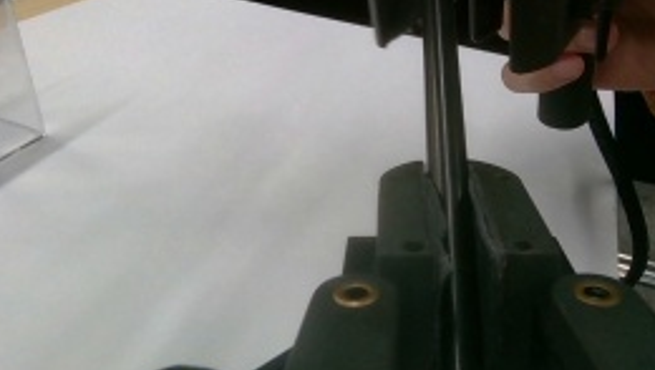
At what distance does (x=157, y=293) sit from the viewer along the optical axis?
0.26 m

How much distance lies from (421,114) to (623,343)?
357 mm

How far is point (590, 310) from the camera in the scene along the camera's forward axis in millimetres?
63

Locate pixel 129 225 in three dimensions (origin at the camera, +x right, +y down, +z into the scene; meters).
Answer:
(-0.099, 0.020, 0.292)

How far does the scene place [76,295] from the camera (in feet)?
0.83

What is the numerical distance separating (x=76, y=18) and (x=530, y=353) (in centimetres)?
52.7

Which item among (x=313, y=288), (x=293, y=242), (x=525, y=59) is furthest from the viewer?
(x=293, y=242)

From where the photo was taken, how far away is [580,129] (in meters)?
0.40

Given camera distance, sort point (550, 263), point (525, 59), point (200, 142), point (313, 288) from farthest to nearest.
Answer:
point (200, 142)
point (313, 288)
point (525, 59)
point (550, 263)

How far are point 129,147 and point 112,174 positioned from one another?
0.099 feet

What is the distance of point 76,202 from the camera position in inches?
11.98

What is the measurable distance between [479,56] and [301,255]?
1.029 ft

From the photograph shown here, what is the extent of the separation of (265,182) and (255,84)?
129 mm

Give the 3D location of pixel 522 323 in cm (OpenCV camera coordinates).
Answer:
(2.8, 2.0, 7.5)

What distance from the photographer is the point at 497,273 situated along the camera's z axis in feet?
0.24

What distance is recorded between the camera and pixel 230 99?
40.6 centimetres

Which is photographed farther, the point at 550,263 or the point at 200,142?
the point at 200,142

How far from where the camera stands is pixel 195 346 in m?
0.23

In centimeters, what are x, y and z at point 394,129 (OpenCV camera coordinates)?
(4.8, -3.9, 38.5)

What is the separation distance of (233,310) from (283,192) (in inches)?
3.51

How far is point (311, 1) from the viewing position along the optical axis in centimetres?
109.1

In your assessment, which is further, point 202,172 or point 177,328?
point 202,172

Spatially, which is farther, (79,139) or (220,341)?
(79,139)
